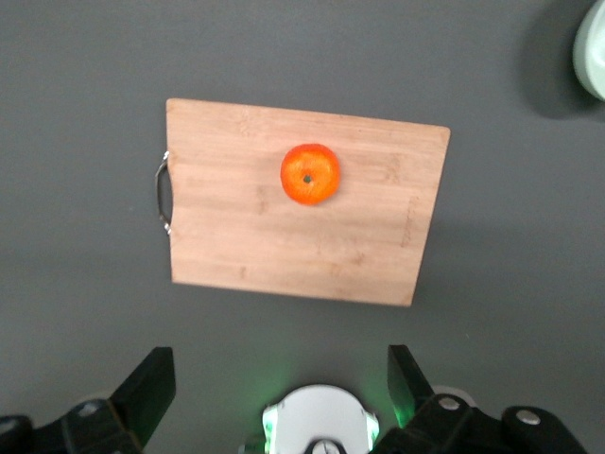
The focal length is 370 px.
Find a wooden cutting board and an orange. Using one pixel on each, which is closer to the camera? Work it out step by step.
Wooden cutting board: pixel (302, 241), depth ~ 47.5 cm
Orange: pixel (311, 174), depth ~ 39.0 cm
Comparison: 39.0 < 47.5
Closer: orange
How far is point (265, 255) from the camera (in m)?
0.48
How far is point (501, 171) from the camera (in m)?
0.45
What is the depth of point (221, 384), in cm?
57.2
